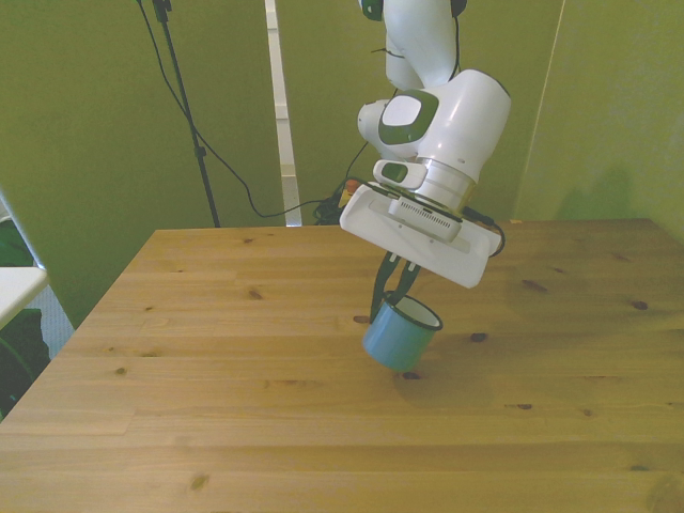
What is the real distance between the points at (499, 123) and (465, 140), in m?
0.049
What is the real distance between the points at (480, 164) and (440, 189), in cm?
6.4
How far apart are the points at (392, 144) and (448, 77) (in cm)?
19.8
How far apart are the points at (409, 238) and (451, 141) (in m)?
0.130
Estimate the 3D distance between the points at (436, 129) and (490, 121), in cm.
6.3
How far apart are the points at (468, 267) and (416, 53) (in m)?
0.380
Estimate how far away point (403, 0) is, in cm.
64.4
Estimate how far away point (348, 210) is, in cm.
55.5
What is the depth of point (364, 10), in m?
0.823
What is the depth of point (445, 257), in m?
0.538
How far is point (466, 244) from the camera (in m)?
0.537
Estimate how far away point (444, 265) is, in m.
0.539
